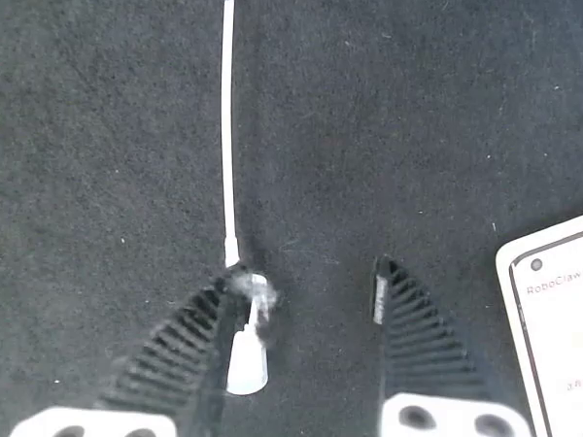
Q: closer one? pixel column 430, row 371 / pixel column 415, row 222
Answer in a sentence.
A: Comparing pixel column 430, row 371 with pixel column 415, row 222, the nearer to the camera is pixel column 430, row 371.
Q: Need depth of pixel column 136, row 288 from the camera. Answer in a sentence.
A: Pixel column 136, row 288 appears at a camera distance of 6.6 in.
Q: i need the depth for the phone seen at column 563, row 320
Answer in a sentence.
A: The distance from the camera to the phone seen at column 563, row 320 is 7.3 in.
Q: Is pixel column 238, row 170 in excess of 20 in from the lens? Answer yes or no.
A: no
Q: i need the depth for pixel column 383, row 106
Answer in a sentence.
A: From where the picture was taken, pixel column 383, row 106 is about 6.6 in away.
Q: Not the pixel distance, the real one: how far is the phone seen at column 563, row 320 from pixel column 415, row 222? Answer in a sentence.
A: The phone seen at column 563, row 320 and pixel column 415, row 222 are 3.0 in apart.
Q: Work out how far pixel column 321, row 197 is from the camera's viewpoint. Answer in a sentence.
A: In camera coordinates, pixel column 321, row 197 has a depth of 6.7 in.
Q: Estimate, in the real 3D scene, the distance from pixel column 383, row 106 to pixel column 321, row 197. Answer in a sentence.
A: The segment joining pixel column 383, row 106 and pixel column 321, row 197 has a length of 1.6 in.
